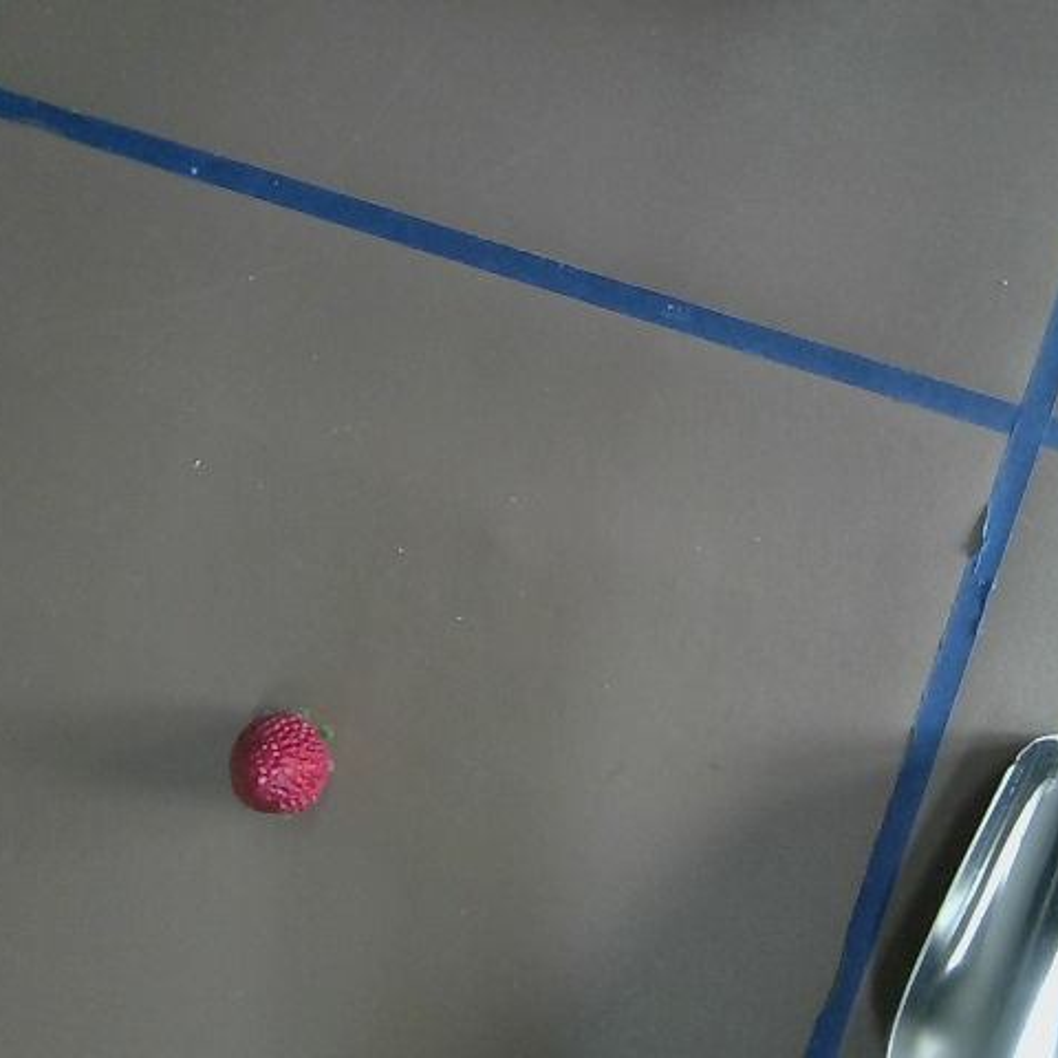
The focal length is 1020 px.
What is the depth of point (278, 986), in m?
0.342
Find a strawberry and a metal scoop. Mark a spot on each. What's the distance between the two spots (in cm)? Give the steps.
Strawberry: pixel (278, 765), depth ≈ 31.4 cm
Metal scoop: pixel (1056, 915), depth ≈ 31.5 cm
Difference across the image ≈ 24.5 cm
Depth difference = 31.5 - 31.4 = 0.1 cm
Straight-line distance = sqrt(difference across the image^2 + depth difference^2) = sqrt(24.5^2 + 0.1^2) = 24.5 cm
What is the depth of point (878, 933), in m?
0.334
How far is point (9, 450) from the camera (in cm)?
34.1
